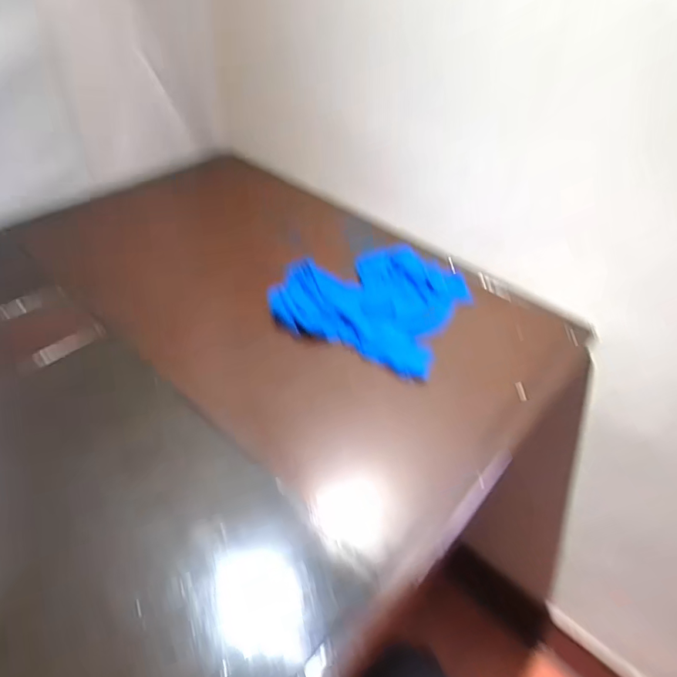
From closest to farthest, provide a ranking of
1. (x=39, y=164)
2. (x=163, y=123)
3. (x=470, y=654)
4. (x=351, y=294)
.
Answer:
(x=351, y=294)
(x=39, y=164)
(x=163, y=123)
(x=470, y=654)

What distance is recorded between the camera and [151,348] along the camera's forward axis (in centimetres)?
104.2

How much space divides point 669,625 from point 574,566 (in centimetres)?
15.1

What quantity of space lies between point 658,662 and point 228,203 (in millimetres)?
1162

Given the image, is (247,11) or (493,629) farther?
(247,11)

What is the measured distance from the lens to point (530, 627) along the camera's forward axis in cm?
96.0

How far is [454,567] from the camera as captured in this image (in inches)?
39.90

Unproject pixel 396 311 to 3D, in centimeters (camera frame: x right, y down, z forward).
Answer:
(6.7, -3.2, 53.4)

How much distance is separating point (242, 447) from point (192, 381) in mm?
185

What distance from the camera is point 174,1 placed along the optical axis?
2.227 ft

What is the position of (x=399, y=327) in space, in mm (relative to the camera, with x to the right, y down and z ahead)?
(68, -12, 509)

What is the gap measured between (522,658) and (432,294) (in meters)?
0.90

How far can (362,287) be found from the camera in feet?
1.87

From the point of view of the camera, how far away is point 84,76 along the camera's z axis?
63.7cm

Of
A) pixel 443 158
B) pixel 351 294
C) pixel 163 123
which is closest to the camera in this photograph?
pixel 351 294

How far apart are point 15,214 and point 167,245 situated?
39.6cm

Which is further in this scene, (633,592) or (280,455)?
(280,455)

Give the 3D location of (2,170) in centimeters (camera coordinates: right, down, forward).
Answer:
(-44.3, -22.1, 60.9)

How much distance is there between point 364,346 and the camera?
495mm

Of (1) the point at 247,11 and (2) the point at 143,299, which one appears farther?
(1) the point at 247,11

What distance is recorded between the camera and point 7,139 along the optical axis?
606 mm

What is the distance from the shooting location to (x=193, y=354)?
3.386 ft

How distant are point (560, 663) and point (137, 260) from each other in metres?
1.23
